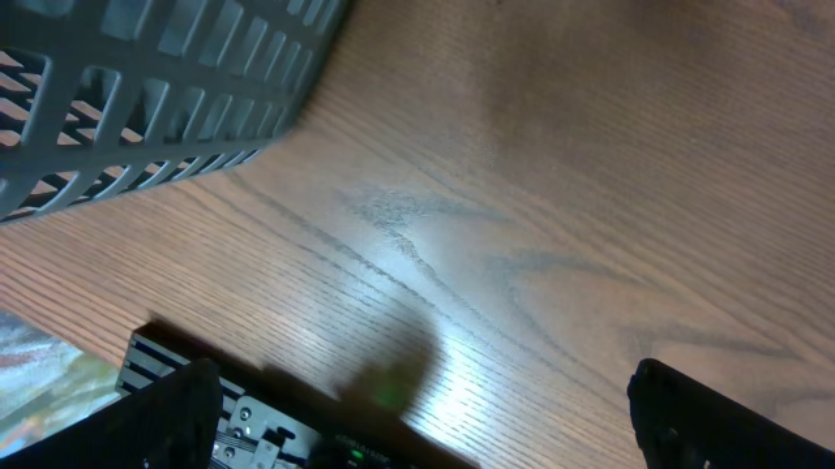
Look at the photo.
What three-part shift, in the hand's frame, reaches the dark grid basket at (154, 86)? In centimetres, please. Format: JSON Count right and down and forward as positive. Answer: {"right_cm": -9.5, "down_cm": -5.4, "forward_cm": 8.9}
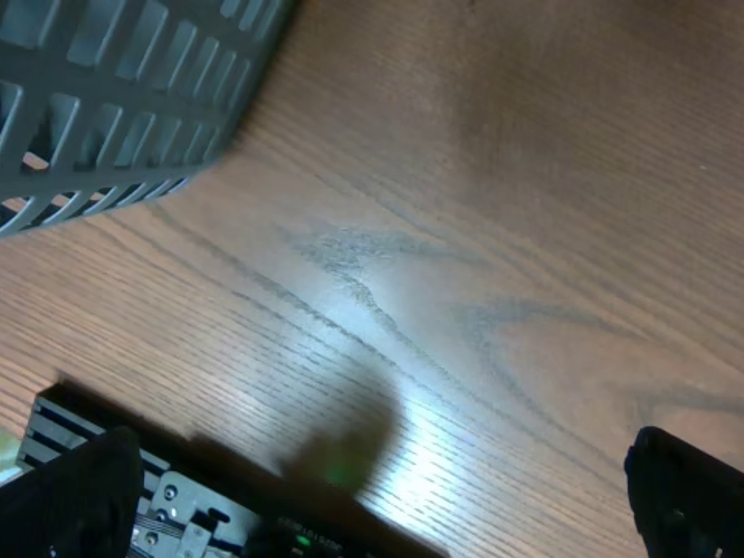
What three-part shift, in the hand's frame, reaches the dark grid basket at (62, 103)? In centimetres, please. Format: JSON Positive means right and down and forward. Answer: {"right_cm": -9.6, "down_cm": -5.4, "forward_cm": 9.0}
